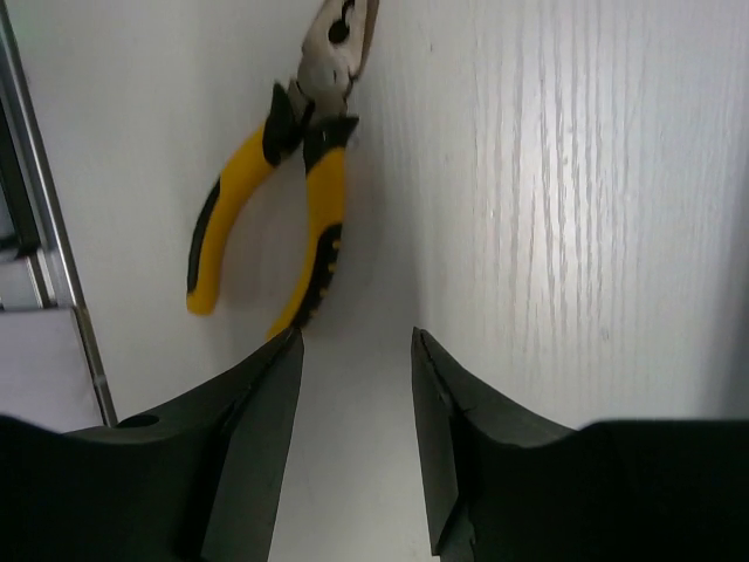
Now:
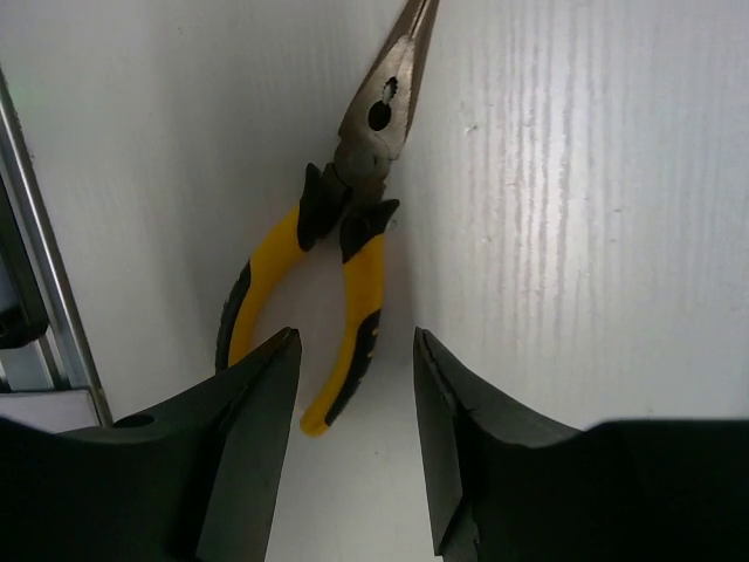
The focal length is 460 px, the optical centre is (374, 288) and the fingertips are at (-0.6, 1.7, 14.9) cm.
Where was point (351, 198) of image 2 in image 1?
[313, 112]
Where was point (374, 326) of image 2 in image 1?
[335, 239]
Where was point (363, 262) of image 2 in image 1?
[324, 173]
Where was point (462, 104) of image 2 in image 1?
[420, 24]
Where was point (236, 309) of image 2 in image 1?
[207, 221]
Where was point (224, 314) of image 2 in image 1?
[196, 228]
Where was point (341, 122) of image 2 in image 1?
[304, 38]
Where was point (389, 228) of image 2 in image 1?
[352, 144]
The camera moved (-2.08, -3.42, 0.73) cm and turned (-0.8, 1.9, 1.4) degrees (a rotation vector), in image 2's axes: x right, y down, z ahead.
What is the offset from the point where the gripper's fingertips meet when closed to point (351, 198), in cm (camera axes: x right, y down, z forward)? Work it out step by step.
Match in image 1: (313, 112)
Lens distortion: small
Without the rotation = (313, 112) rotated by (0.8, -1.9, -1.4) degrees = (293, 105)
Parallax in y = 105 - 198 = -93 px
Pixels from centre = 105 - 288 = -183 px
Depth = (focal length * move down - pixels from centre * move ahead) / parallax = (460 * (-3.42) - (-183) * 0.73) / (-93) = (-1573.2 - (-133.59)) / (-93) = -1439.61 / (-93) = 15.5 cm
Right of the camera = (x - centre x) * depth / focal length = (351 - 374) * 15.5 / 460 = -0.8 cm
Down from the camera = (y - centre y) * depth / focal length = (198 - 288) * 15.5 / 460 = -3.0 cm
Offset = (right, down, depth) - fingertips = (-0.8, -3.0, 15.5) - (-0.6, 1.7, 14.9) = (-0.2, -4.7, 0.6) cm
Is that point where the fingertips would close? no
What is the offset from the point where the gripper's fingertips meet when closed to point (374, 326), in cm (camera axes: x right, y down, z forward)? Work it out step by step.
Match in image 1: (335, 239)
Lens distortion: small
Without the rotation = (335, 239) rotated by (0.8, -1.9, -1.4) degrees = (318, 233)
Parallax in y = 233 - 326 = -93 px
Pixels from centre = 233 - 288 = -55 px
Depth = (focal length * move down - pixels from centre * move ahead) / parallax = (460 * (-3.42) - (-55) * 0.73) / (-93) = (-1573.2 - (-40.15)) / (-93) = -1533.05 / (-93) = 16.5 cm
Right of the camera = (x - centre x) * depth / focal length = (374 - 374) * 16.5 / 460 = 0.0 cm
Down from the camera = (y - centre y) * depth / focal length = (326 - 288) * 16.5 / 460 = 1.4 cm
Offset = (right, down, depth) - fingertips = (0.0, 1.4, 16.5) - (-0.6, 1.7, 14.9) = (0.6, -0.3, 1.6) cm
Is that point where the fingertips would close? maybe
